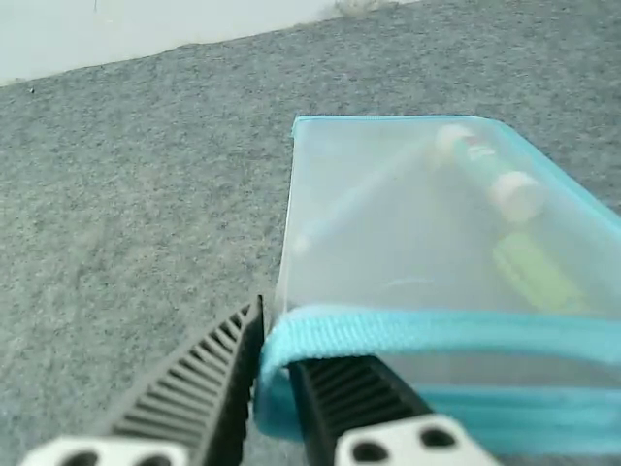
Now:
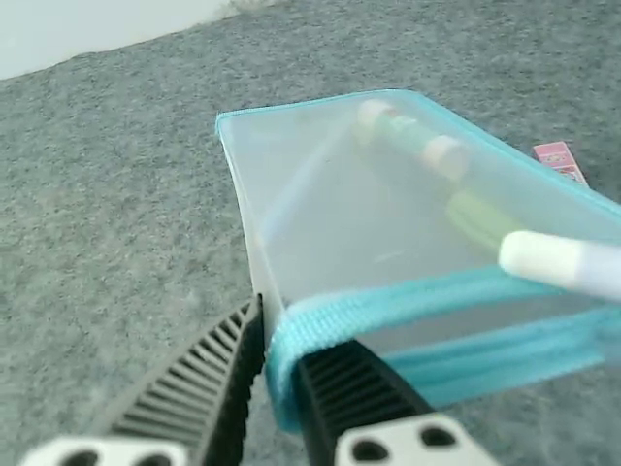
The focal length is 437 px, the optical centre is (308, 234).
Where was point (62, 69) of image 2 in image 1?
[168, 57]
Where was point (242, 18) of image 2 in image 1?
[343, 21]
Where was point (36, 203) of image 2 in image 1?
[137, 180]
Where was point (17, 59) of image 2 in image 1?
[128, 43]
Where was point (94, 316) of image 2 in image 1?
[184, 294]
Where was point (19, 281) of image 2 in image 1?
[117, 251]
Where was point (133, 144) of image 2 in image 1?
[230, 134]
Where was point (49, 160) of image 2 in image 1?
[152, 142]
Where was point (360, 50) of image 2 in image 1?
[464, 62]
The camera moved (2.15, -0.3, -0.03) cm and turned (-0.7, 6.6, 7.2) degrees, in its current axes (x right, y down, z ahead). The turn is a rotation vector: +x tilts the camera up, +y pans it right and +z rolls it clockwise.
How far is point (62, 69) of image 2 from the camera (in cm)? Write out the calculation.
Same point in image 1: (168, 57)
Lens distortion: small
Without the rotation = (168, 57) rotated by (0.7, -6.6, -7.2) degrees = (86, 65)
Shift in x = 86 - 62 = 24 px
Pixels from centre = 86 - 308 = -222 px
Depth = (focal length * move right - pixels from centre * move ahead) / shift = (437 * 2.15 - (-222) * (-0.03)) / 24 = (939.55 - 6.66) / 24 = 932.89 / 24 = 38.9 cm
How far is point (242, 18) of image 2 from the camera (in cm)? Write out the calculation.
Same point in image 1: (343, 21)
Lens distortion: small
Without the rotation = (343, 21) rotated by (0.7, -6.6, -7.2) degrees = (265, 15)
Shift in x = 265 - 242 = 23 px
Pixels from centre = 265 - 308 = -43 px
Depth = (focal length * move right - pixels from centre * move ahead) / shift = (437 * 2.15 - (-43) * (-0.03)) / 23 = (939.55 - 1.29) / 23 = 938.26 / 23 = 40.8 cm
